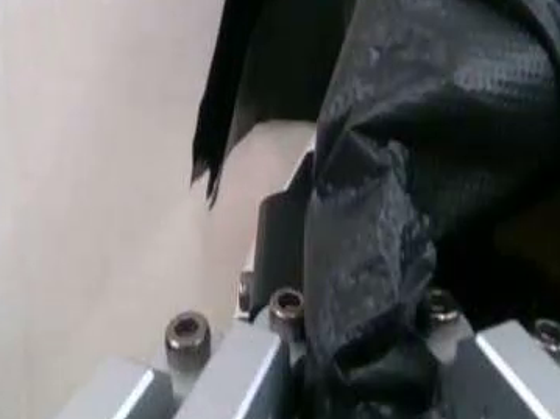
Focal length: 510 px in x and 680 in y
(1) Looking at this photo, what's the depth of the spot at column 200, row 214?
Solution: 36.7 centimeters
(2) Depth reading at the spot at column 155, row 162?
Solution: 34.3 centimeters
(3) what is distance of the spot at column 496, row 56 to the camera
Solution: 9.9 centimeters
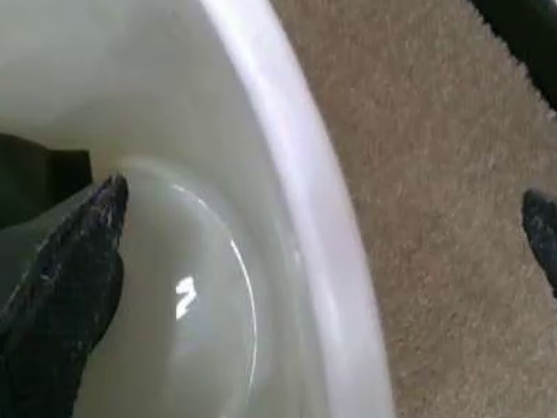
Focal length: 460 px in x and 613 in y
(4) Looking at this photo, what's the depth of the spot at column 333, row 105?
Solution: 35.7 centimeters
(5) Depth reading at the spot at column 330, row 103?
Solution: 35.7 centimeters
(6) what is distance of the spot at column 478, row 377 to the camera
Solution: 33.9 centimeters
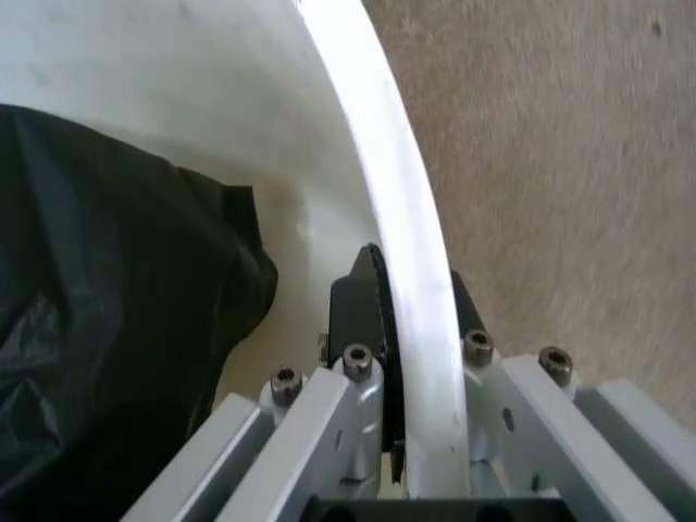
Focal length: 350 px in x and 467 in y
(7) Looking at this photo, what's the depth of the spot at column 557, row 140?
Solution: 35.9 centimeters
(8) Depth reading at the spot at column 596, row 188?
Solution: 34.8 centimeters
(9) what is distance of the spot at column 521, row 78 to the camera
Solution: 36.8 centimeters
